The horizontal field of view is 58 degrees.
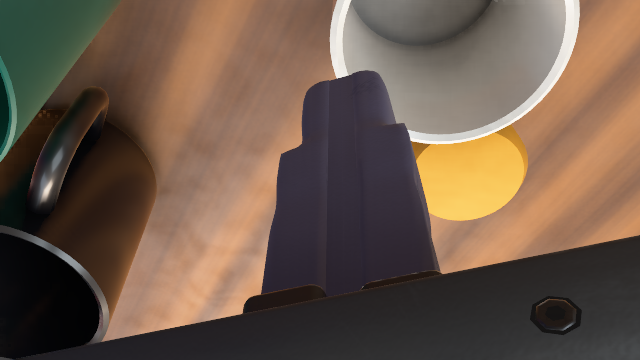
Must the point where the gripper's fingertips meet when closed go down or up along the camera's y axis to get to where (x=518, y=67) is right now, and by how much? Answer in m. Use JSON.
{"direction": "up", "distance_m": 0.022}

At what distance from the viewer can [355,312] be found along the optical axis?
0.215ft

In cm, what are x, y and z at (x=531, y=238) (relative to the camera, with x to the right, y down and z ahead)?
(12.4, 3.4, 33.8)

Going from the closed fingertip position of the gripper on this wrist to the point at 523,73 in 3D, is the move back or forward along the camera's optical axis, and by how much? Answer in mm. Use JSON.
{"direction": "forward", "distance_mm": 54}

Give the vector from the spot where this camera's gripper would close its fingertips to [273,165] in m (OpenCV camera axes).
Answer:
(-0.033, 0.011, 0.160)

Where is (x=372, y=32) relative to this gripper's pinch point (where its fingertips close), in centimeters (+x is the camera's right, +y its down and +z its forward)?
(1.5, -4.7, 10.7)

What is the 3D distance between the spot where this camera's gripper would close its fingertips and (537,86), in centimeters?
7.9

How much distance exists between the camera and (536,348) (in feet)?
0.181

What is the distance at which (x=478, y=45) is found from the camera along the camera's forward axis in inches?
9.53

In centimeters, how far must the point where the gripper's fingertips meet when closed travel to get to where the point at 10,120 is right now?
9.3

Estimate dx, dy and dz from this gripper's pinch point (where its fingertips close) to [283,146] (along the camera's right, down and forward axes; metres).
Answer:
(-0.027, 0.001, 0.153)

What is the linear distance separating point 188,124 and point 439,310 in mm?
253

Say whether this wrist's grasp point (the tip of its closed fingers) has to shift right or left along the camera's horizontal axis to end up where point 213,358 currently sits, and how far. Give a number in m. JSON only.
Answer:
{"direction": "left", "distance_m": 0.020}

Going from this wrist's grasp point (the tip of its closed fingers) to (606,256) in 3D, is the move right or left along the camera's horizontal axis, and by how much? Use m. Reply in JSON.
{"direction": "right", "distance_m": 0.022}

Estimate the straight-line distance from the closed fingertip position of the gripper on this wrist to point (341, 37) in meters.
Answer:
0.042

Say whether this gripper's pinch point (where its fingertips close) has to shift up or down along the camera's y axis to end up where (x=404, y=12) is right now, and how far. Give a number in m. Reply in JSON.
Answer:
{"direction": "up", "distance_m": 0.055}

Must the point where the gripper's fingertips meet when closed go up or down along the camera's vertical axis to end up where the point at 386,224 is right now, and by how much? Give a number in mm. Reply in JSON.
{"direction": "down", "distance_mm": 26}

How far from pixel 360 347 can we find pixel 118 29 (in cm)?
24.5

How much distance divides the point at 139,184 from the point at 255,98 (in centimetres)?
7.2

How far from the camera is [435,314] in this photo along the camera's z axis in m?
0.062
